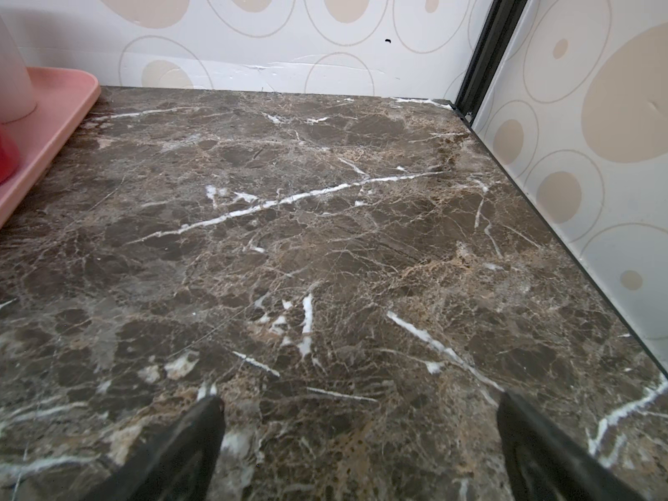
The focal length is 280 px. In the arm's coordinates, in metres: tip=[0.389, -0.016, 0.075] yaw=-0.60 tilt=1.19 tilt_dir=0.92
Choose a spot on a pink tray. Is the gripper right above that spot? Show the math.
Pink tray: pixel (66, 89)
Spot straight below the gripper: (342, 442)
Error right in the image ≈ -0.291 m
Error up in the image ≈ 0.277 m
Image right, in the arm's axes = (cos(yaw), sin(yaw)) = (cos(-0.60), sin(-0.60)) = (0.825, -0.565)
Image up, in the arm's axes = (-sin(yaw), cos(yaw)) = (0.565, 0.825)
Move = error right * image right + error up * image up = -0.291 * (0.825, -0.565) + 0.277 * (0.565, 0.825) = (-0.084, 0.393) m
New position = tip + move = (0.389, -0.016) + (-0.084, 0.393) = (0.305, 0.377) m
Length of the move = sqrt((-0.084)^2 + 0.393^2) = 0.402 m
Lined up (within 0.02 m)? 0.402 >= 0.02, so no
